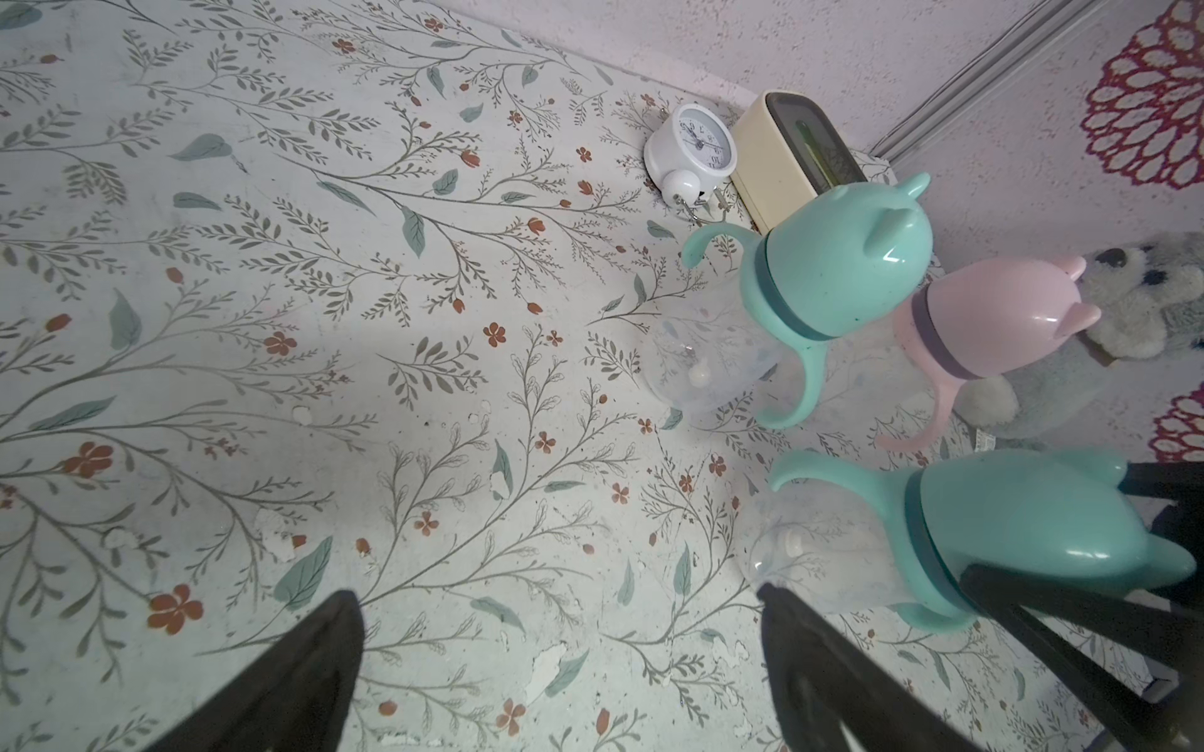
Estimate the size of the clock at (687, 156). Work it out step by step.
Real size ≈ 7.4 cm
Edge pixels: (658, 129), (718, 184)
Size in pixels = √((718 - 658)² + (184 - 129)²) = 81 px
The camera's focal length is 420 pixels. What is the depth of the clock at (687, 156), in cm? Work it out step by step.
Depth = focal length × real size / size in pixels = 420 × 7.4 / 81 = 38.4 cm
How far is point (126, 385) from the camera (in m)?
0.202
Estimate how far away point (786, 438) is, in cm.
36.0
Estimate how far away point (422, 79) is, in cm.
34.6
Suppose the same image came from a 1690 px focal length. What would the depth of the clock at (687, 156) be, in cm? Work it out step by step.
Depth = focal length × real size / size in pixels = 1690 × 7.4 / 81 = 154.4 cm
